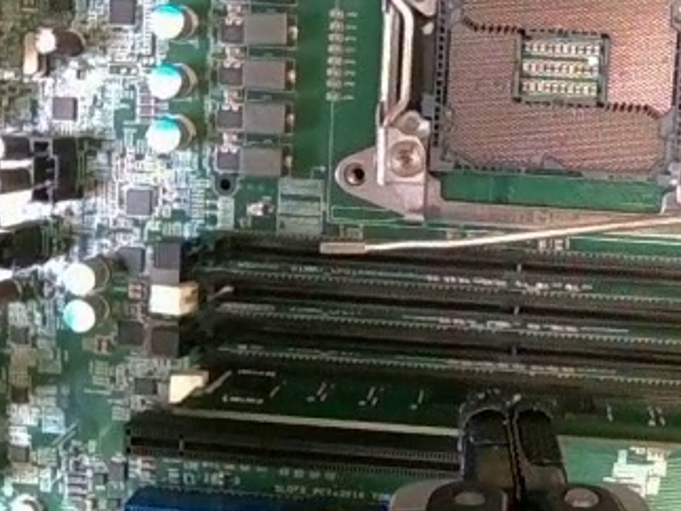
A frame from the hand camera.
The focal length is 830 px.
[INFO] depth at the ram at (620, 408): 18.8 centimeters
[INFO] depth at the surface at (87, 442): 22.7 centimeters
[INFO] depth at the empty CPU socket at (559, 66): 18.6 centimeters
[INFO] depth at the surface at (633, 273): 19.0 centimeters
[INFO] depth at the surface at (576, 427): 18.3 centimeters
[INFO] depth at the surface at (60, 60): 20.9 centimeters
